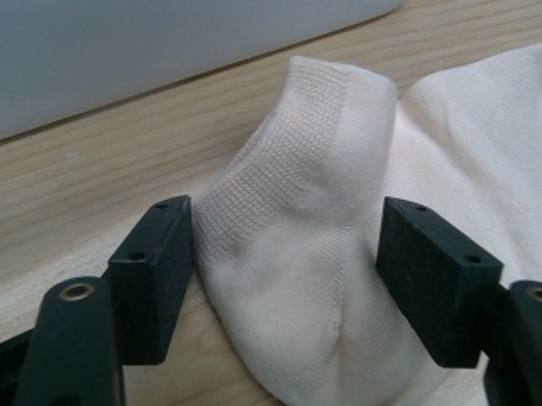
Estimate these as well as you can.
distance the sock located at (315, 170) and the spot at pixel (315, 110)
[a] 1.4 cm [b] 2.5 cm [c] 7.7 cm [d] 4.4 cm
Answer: [a] 1.4 cm
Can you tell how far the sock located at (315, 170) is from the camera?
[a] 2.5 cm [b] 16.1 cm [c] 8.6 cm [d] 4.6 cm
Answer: [c] 8.6 cm
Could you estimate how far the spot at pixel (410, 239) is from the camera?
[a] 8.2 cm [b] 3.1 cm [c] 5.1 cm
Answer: [a] 8.2 cm
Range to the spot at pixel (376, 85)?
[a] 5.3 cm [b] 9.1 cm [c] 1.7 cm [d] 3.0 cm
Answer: [b] 9.1 cm
